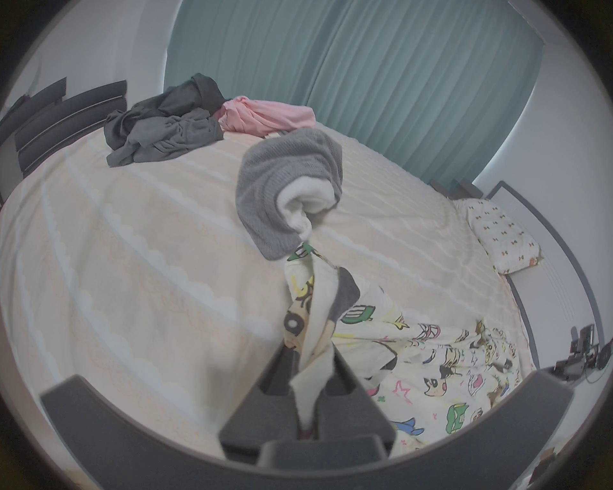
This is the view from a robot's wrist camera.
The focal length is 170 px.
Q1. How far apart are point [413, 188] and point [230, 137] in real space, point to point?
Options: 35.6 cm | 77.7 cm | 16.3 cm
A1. 77.7 cm

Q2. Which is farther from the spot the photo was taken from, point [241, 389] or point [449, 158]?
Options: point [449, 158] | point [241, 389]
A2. point [449, 158]

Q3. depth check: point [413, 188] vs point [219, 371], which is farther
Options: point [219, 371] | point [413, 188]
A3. point [413, 188]

